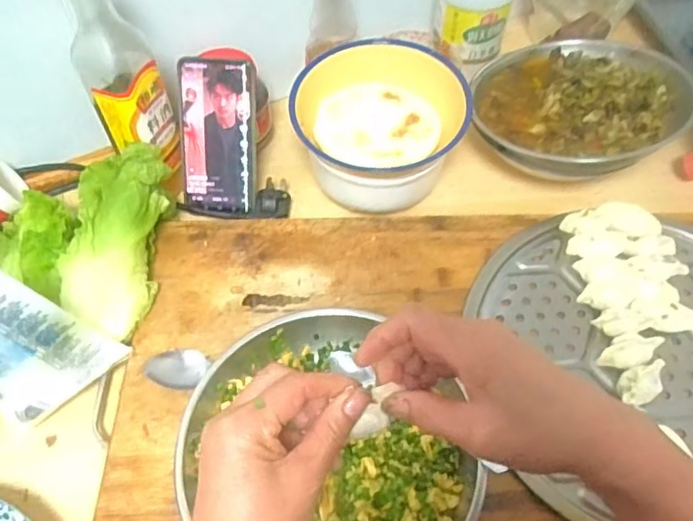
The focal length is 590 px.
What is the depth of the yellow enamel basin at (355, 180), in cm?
61.5
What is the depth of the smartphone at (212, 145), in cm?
61.1
